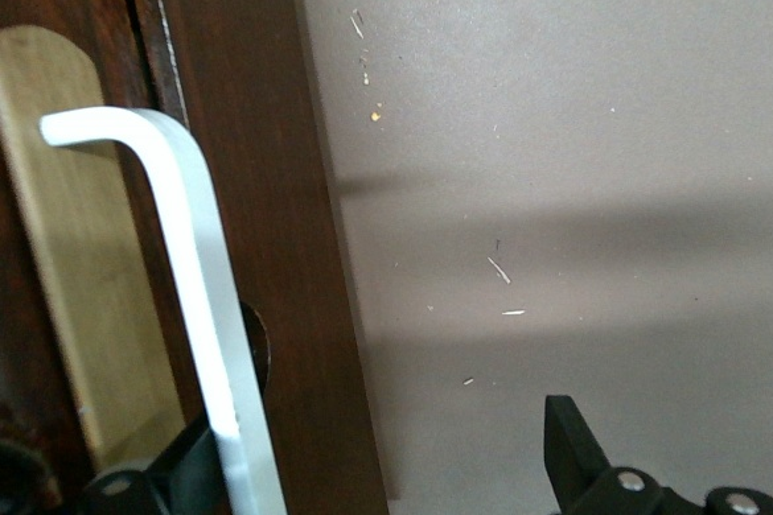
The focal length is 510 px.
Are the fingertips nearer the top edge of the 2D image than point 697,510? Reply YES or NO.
YES.
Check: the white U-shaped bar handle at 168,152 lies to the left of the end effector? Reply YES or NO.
YES.
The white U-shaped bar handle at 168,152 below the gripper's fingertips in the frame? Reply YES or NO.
NO.
